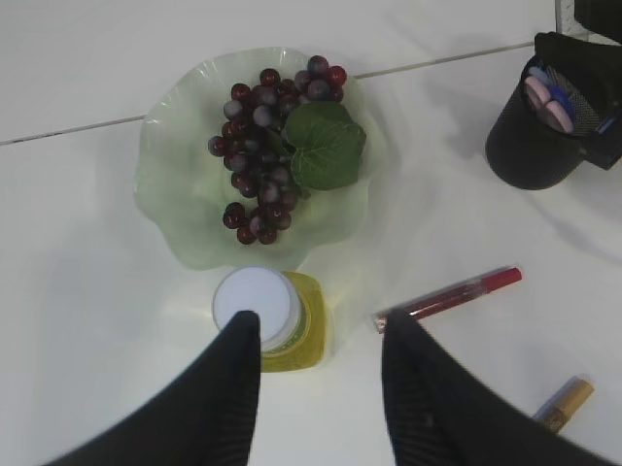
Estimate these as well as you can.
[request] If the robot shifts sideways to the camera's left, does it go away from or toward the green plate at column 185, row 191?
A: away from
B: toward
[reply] B: toward
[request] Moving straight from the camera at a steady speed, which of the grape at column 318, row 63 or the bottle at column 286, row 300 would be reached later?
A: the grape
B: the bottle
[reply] A: the grape
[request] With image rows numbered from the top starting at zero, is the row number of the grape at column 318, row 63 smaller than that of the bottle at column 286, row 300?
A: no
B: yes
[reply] B: yes
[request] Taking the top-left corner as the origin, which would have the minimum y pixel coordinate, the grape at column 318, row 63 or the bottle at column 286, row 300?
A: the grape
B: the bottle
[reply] A: the grape
